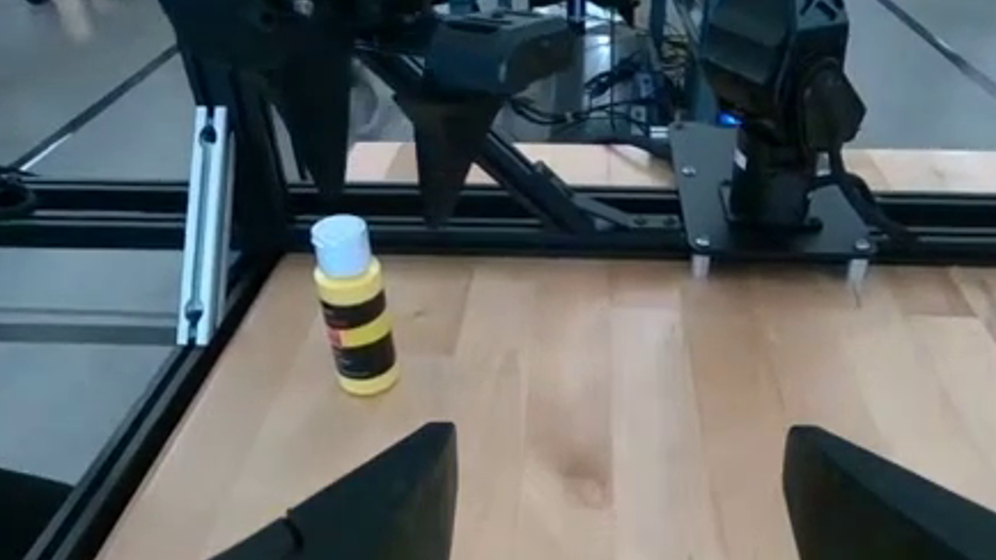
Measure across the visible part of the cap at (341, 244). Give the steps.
True size ≈ 3.1 cm
Endpoints: (336, 214), (346, 275)
Size in the image = sqrt((346 - 336)^2 + (275 - 214)^2) = 62 px
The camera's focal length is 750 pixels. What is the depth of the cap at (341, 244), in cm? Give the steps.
Depth = focal length * true size / size in the image = 750 * 3.1 / 62 = 37.5 cm
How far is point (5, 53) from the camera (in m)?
3.351
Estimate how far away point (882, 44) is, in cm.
351.4
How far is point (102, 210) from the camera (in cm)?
56.2
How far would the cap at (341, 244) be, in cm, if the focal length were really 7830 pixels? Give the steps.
Depth = focal length * true size / size in the image = 7830 * 3.1 / 62 = 391.5 cm
